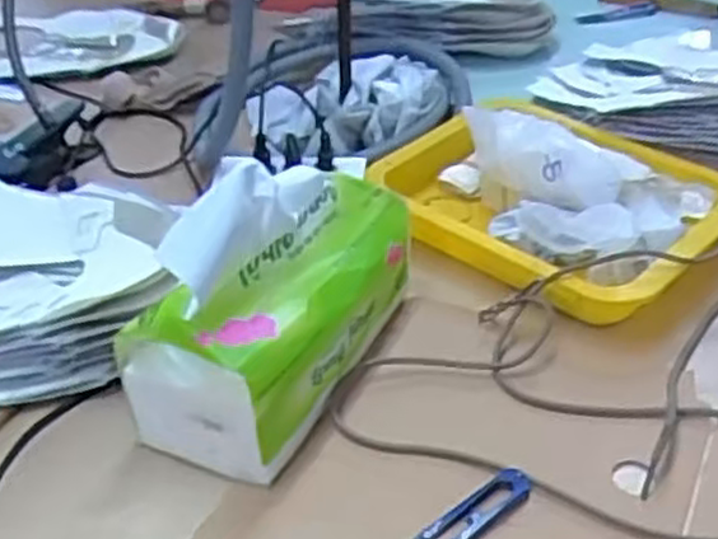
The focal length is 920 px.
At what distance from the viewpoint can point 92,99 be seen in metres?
0.920

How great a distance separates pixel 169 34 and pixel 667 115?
556 mm

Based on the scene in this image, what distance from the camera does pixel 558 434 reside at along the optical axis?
55.1 centimetres

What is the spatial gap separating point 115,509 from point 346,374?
0.155 metres

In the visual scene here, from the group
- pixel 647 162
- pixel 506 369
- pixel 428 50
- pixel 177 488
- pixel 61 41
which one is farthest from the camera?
pixel 61 41

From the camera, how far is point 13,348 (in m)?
0.586

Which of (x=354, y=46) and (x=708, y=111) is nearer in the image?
(x=708, y=111)

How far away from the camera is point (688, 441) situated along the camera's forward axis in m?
0.541

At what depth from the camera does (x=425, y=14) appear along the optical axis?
2.958 feet

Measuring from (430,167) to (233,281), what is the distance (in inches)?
11.49

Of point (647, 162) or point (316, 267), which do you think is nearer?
point (316, 267)

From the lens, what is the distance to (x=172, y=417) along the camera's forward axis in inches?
20.70

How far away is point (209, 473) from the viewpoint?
539 mm

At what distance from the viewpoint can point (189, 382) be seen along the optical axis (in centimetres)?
50.1

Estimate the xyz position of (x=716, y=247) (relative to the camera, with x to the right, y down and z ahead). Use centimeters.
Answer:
(25.5, -1.6, 64.1)

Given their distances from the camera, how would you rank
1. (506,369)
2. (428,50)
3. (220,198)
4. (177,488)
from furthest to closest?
(428,50)
(506,369)
(177,488)
(220,198)

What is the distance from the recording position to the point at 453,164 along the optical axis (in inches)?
30.36

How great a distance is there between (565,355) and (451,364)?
7.8cm

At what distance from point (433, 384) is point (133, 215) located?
0.260m

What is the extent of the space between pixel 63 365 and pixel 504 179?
34.2 cm

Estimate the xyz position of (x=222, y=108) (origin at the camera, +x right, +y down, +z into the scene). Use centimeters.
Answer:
(-12.0, -14.2, 81.7)

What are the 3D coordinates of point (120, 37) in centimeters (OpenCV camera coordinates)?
(-26.5, -25.9, 104.0)

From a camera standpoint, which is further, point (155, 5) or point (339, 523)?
point (155, 5)
